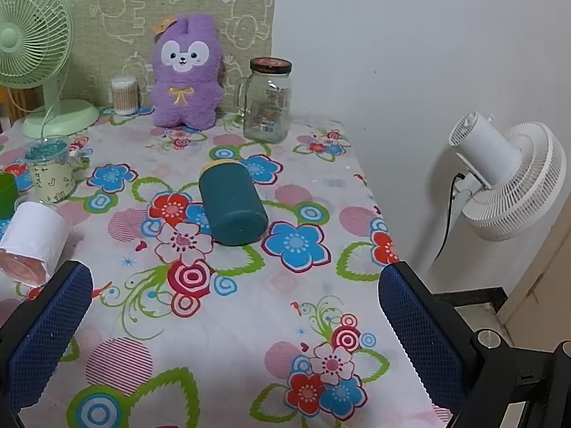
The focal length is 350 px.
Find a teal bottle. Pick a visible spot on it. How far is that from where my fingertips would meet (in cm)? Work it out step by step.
Where the fingertips would meet: pixel (238, 261), depth ≈ 12.9 cm
Teal bottle: pixel (232, 205), depth ≈ 37.7 cm
Ahead = object depth − fingertip depth = 37.7 − 12.9 = 24.8 cm
Right of the fingertips ≈ -0.4 cm
Down from the fingertips ≈ 0.6 cm
Total distance = √(ahead² + right² + down²) = √(24.8² + (-0.4)² + 0.6²) = 24.8 cm
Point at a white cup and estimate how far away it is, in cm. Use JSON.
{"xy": [32, 241], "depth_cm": 29.6}
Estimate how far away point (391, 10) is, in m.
0.622
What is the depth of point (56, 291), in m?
0.087
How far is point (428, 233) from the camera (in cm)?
89.8
